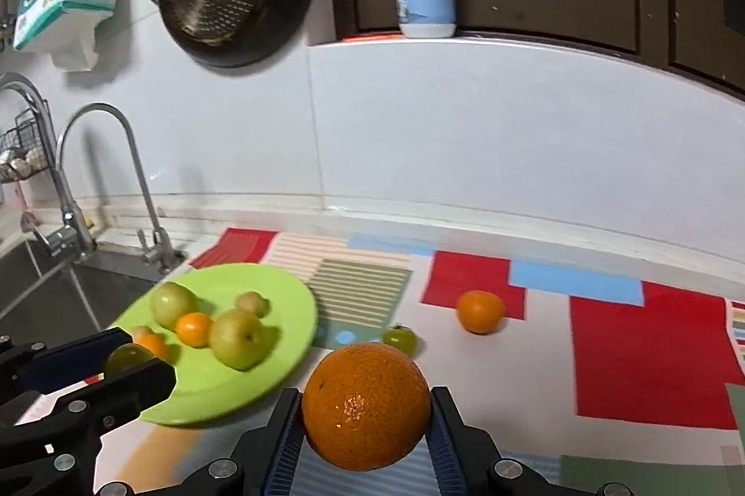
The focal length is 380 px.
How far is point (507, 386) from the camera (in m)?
0.279
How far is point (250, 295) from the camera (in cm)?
35.1
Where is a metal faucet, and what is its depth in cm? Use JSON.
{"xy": [162, 253], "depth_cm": 47.9}
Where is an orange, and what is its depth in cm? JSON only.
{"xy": [366, 397], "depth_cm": 9.9}
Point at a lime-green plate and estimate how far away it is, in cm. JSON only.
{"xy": [210, 389], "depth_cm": 28.4}
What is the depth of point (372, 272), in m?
0.413
